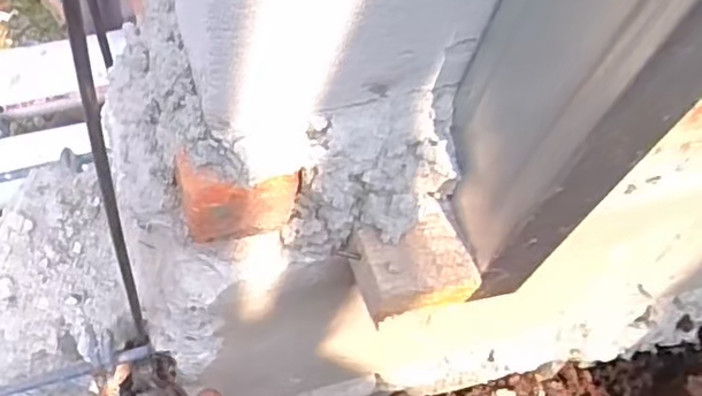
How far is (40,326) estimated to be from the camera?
1.466 ft

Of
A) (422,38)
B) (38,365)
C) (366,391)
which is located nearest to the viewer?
(422,38)

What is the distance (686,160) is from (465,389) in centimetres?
28.8

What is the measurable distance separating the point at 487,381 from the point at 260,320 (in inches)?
11.10

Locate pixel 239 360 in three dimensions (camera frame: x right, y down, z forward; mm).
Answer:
(-76, 110, 463)

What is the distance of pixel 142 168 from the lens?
1.211 feet

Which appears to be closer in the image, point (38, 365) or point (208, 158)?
point (208, 158)

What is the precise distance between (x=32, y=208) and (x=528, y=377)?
450 mm

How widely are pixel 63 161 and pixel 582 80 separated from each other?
1.268ft

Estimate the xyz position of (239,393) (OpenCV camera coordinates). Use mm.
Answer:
(-84, 147, 513)

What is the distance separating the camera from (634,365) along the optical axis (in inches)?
29.64

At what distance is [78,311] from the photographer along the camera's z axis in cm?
43.8

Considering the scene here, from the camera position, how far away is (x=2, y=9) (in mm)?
1212

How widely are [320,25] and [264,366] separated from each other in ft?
0.923

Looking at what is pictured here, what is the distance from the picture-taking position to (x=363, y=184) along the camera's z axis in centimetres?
34.9

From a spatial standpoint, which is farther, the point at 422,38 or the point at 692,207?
the point at 692,207

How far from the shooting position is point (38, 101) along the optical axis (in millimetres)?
822

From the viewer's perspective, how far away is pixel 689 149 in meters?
0.452

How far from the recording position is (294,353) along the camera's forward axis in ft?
1.611

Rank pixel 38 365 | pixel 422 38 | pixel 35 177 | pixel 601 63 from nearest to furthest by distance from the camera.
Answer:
1. pixel 601 63
2. pixel 422 38
3. pixel 38 365
4. pixel 35 177

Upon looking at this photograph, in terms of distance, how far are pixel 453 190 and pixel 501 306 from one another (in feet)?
0.732

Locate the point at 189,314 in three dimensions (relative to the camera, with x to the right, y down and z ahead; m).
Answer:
(-0.097, 0.070, 0.405)

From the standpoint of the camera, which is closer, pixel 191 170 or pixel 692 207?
pixel 191 170
